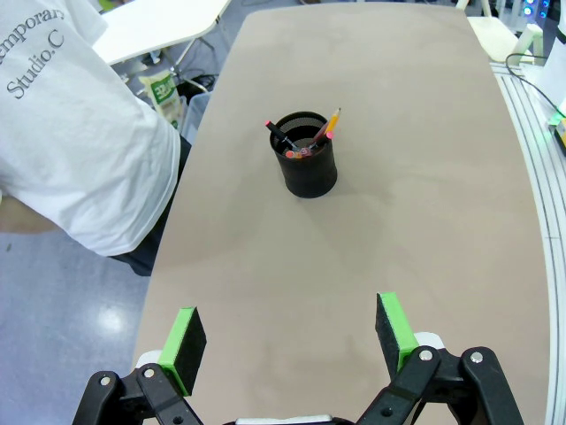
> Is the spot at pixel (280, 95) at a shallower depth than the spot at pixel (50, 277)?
yes
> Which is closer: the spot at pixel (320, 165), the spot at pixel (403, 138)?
spot at pixel (320, 165)
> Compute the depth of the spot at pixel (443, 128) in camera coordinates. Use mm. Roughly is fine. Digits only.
484
